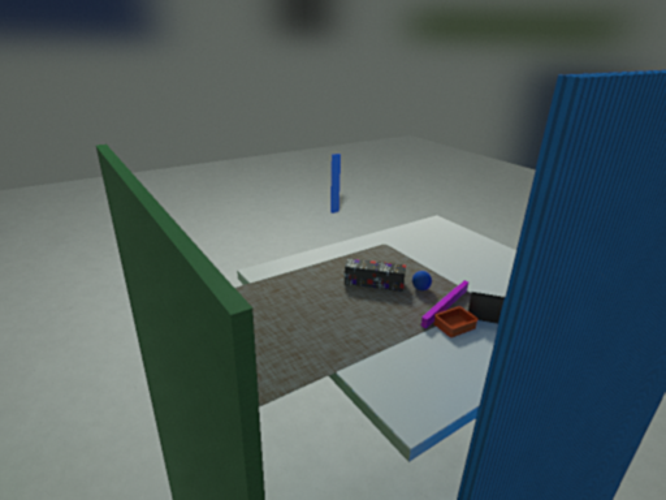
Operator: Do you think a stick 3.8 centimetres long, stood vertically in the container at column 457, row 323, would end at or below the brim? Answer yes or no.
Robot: no
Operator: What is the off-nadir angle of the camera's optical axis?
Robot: about 63 degrees
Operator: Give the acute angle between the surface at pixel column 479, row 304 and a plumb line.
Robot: about 0 degrees
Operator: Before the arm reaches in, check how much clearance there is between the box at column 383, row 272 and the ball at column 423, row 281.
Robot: about 1.8 centimetres
